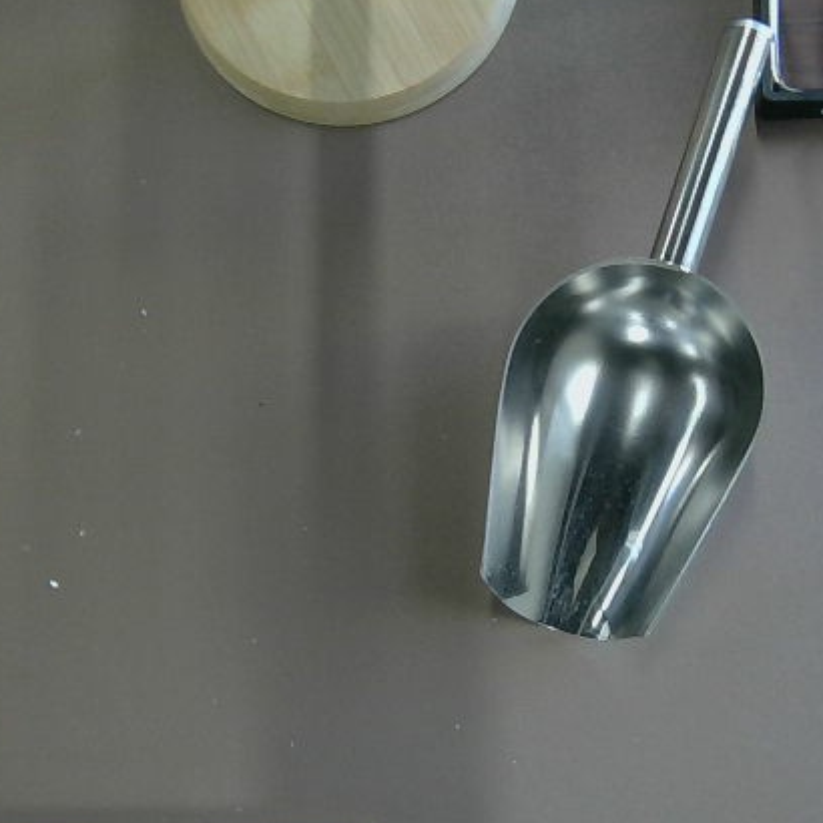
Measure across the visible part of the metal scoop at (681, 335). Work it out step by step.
Physical size ~ 8.1 cm
Edges: (558, 286), (759, 367)
Size in pixels = sqrt((759 - 558)**2 + (367 - 286)**2) = 217 px
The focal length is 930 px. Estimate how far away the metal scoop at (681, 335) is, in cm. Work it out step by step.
Distance = focal length * physical size / size in pixels = 930 * 8.1 / 217 = 34.7 cm
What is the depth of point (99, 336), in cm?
39.4
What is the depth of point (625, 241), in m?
0.391
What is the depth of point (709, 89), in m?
0.344
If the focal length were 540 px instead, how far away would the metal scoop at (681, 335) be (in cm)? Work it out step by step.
Distance = focal length * physical size / size in pixels = 540 * 8.1 / 217 = 20.2 cm
